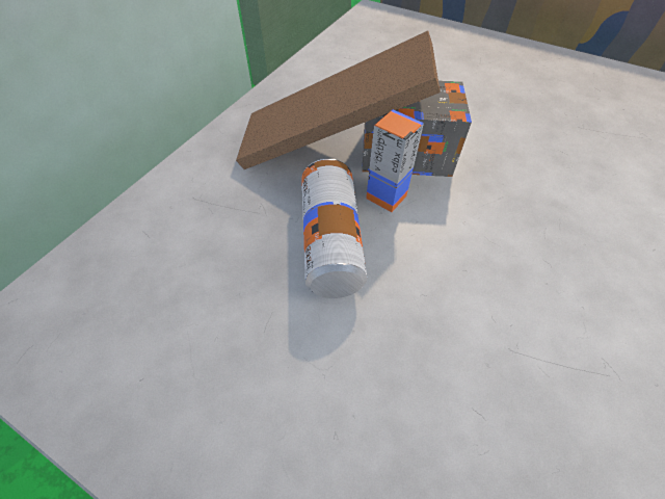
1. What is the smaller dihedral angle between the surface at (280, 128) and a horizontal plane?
Approx. 28 deg.
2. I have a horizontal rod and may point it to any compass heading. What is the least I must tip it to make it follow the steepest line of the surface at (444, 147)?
Approx. 90 deg.
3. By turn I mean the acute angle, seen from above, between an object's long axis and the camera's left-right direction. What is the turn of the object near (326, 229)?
Approx. 86 deg.
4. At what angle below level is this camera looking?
Approx. 54 deg.
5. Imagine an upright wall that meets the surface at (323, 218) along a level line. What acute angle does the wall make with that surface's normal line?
Approx. 17 deg.
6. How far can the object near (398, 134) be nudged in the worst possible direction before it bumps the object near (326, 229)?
Approx. 0.016 meters.
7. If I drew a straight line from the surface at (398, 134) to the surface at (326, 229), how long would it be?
Approx. 0.104 meters.
